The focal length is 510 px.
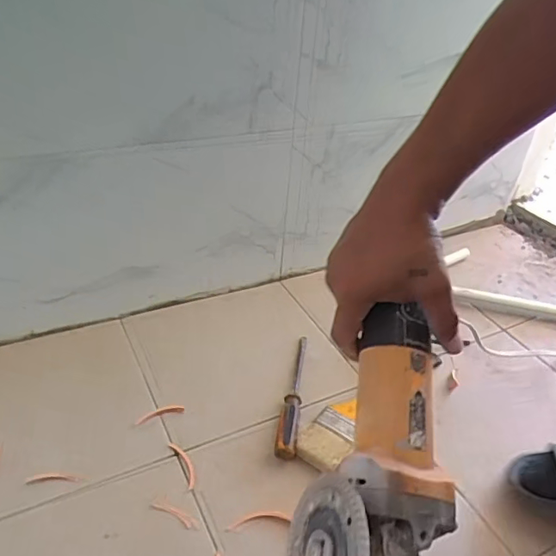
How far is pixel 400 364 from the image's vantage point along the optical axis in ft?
1.24

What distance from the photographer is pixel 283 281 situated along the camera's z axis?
95.1cm

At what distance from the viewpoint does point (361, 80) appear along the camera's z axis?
857mm

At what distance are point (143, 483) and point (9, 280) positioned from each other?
34.6cm

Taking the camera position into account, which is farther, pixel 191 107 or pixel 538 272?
pixel 538 272

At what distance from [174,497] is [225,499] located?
6.0cm

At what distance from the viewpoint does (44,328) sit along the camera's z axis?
0.78 m

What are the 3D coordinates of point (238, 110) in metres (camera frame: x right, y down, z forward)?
(-0.056, -0.238, 0.724)

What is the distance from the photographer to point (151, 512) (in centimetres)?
57.8

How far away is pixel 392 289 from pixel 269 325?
48.6 centimetres

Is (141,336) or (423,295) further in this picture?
(141,336)

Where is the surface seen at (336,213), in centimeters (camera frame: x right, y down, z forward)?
(10.5, -11.7, 92.0)

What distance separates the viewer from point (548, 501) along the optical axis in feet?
1.93

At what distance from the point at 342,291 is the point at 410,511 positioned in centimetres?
16.1

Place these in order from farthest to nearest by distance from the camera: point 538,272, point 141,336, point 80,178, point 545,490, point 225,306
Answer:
1. point 538,272
2. point 225,306
3. point 141,336
4. point 80,178
5. point 545,490

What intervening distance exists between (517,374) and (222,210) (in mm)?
532

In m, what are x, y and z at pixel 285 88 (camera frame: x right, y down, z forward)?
(0.011, -0.283, 0.761)

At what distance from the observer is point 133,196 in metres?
0.73

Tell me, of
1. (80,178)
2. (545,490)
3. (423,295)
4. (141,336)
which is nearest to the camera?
(423,295)

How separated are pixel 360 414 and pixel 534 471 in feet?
1.21

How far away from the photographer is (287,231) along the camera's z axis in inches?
35.80

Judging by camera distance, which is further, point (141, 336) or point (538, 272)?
point (538, 272)

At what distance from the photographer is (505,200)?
115.3 centimetres
